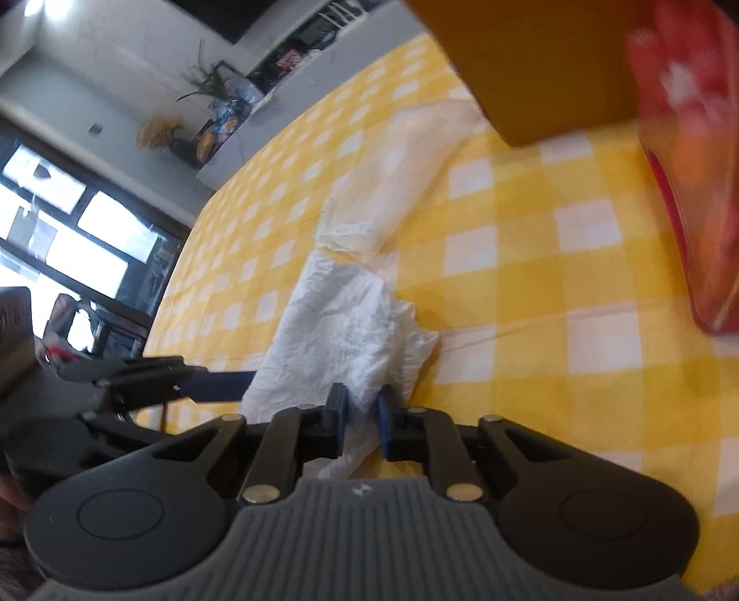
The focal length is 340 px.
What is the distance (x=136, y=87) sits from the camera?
66.03 inches

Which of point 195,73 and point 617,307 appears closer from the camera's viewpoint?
point 617,307

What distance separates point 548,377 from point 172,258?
3025 millimetres

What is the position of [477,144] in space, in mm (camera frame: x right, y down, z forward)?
(72, -107, 197)

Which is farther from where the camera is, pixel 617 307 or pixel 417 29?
pixel 417 29

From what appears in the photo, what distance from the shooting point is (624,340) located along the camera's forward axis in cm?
10.2

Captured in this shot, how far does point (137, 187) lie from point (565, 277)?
278.6 centimetres

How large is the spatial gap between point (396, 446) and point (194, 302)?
43.7 cm

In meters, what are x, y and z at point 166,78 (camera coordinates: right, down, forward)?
(-1.335, -1.554, 1.638)

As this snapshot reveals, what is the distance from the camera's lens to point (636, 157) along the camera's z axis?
11.8 centimetres

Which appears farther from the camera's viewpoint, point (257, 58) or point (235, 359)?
point (257, 58)

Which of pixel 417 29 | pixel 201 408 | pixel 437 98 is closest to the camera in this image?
pixel 437 98

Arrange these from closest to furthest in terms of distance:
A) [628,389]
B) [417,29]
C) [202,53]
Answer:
1. [628,389]
2. [417,29]
3. [202,53]

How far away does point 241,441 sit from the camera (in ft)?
0.257

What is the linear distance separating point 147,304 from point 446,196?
3349 millimetres

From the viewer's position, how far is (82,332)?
186.5 cm

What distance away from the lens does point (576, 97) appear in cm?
12.8

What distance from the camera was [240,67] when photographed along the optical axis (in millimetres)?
1608

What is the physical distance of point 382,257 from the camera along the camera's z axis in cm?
21.2

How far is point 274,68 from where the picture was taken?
1.630 meters

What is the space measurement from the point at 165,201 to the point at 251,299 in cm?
251.5

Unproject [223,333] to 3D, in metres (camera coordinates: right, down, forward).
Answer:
(-0.144, 0.022, 0.330)

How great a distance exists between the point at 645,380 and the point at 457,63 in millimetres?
162
